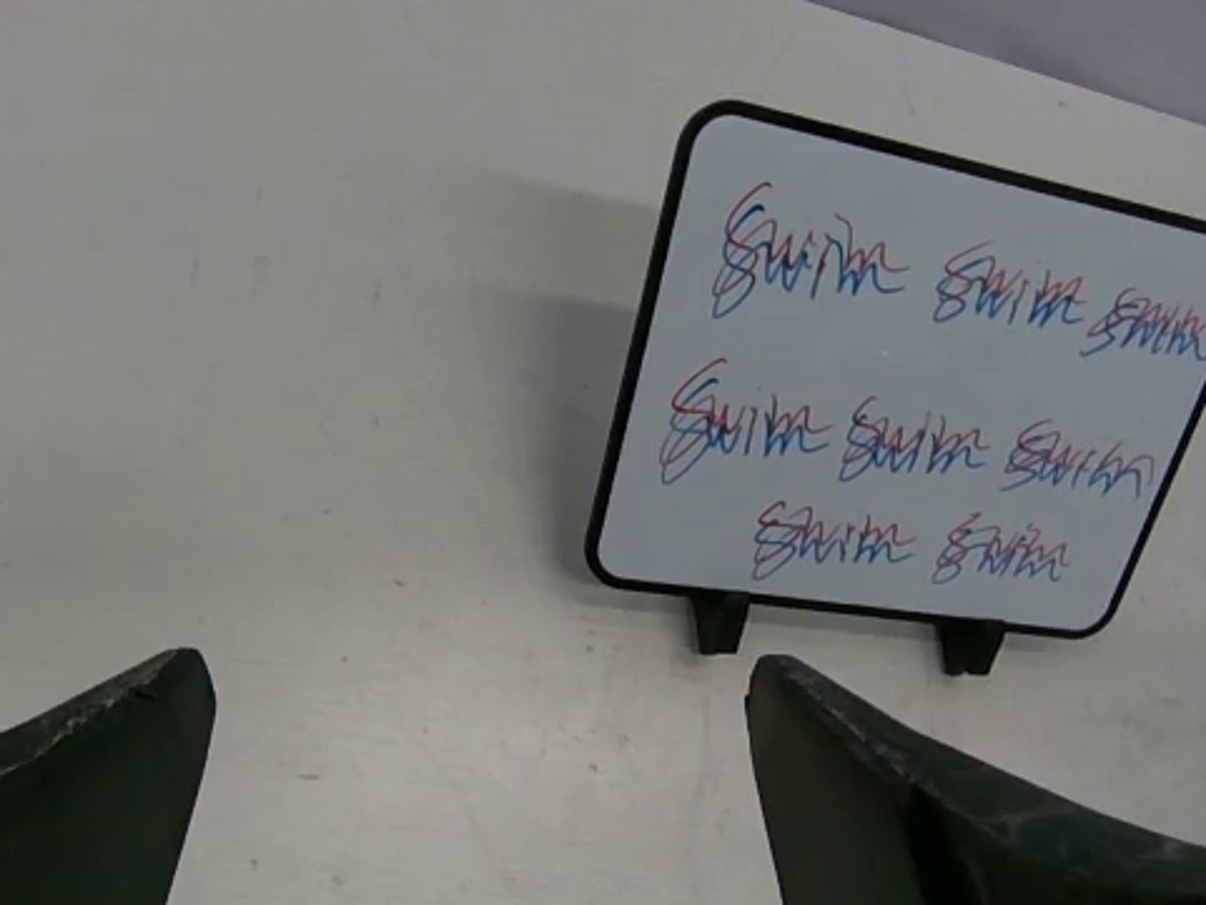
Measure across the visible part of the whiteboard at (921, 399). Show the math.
True size ≈ 20.6 cm
Endpoints: (869, 610), (980, 167)
Size in the image = √((980 − 869)² + (610 − 167)²) = 457 px
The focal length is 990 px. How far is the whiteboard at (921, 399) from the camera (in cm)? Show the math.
Depth = focal length × true size ÷ size in the image = 990 × 20.6 ÷ 457 = 44.6 cm
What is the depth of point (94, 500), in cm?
42.5
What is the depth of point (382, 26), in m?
0.538
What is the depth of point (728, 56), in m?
0.604
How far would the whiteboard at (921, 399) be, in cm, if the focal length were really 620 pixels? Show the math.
Depth = focal length × true size ÷ size in the image = 620 × 20.6 ÷ 457 = 27.9 cm
